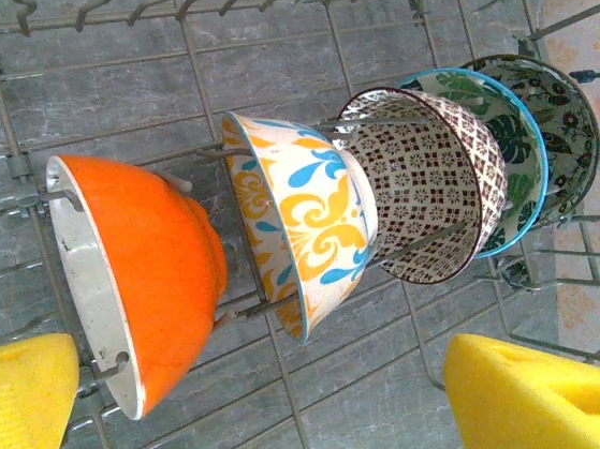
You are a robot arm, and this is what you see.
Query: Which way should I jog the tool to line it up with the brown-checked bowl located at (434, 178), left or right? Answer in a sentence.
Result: For alignment with the brown-checked bowl located at (434, 178), the direction of travel is right.
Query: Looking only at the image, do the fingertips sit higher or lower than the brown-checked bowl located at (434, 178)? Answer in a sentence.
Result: The fingertips are lower in the image.
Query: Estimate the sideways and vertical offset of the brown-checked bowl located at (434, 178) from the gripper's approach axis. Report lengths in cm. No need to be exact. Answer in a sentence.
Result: To line the gripper up with the brown-checked bowl located at (434, 178) in its own frame, it should move 11cm right and 4cm down.
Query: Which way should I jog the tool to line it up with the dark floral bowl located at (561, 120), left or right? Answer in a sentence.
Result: For alignment with the dark floral bowl located at (561, 120), the direction of travel is right.
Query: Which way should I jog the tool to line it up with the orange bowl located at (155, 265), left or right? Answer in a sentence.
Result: For alignment with the orange bowl located at (155, 265), the direction of travel is left.
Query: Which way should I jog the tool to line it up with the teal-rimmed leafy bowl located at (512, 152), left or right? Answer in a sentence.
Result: For alignment with the teal-rimmed leafy bowl located at (512, 152), the direction of travel is right.
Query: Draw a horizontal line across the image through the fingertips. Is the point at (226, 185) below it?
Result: No.
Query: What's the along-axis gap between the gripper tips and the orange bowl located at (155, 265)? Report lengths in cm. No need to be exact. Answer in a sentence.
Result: The fingertips would draw level with the orange bowl located at (155, 265) after a forward move of 5cm.
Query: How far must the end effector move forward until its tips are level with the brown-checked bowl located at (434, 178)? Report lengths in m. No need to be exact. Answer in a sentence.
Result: The forward distance from the fingertips along the tool axis to the brown-checked bowl located at (434, 178) is 0.19m.
